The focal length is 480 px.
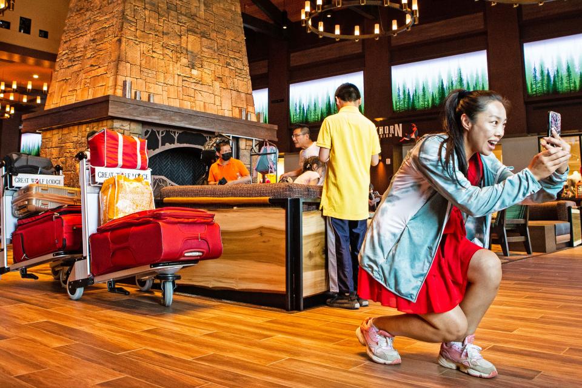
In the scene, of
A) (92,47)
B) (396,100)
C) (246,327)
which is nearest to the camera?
(246,327)

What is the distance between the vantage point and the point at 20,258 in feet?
11.8

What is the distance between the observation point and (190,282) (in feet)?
11.4

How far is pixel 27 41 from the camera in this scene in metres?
9.70

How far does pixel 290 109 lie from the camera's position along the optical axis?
13.2 meters

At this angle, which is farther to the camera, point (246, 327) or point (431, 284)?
point (246, 327)

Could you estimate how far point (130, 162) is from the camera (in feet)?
11.4

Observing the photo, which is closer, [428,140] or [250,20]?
[428,140]

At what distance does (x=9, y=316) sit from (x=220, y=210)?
140 cm

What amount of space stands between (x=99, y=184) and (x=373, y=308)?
204 cm

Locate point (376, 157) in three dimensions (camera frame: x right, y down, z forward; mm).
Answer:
(570, -241, 3215)

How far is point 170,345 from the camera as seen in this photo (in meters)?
2.07

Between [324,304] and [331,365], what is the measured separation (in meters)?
1.35

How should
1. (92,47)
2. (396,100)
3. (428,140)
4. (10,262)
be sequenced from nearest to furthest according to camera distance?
1. (428,140)
2. (10,262)
3. (92,47)
4. (396,100)

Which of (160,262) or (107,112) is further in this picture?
(107,112)

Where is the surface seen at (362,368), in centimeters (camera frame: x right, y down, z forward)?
(26, 63, 174)

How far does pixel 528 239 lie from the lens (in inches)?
250

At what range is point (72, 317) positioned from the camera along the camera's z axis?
2.64 metres

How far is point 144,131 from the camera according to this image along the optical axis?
6438mm

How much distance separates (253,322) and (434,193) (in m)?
1.29

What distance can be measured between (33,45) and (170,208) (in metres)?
8.92

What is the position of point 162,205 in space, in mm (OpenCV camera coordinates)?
(-1016, 94, 3811)

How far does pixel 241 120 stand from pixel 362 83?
17.4 feet
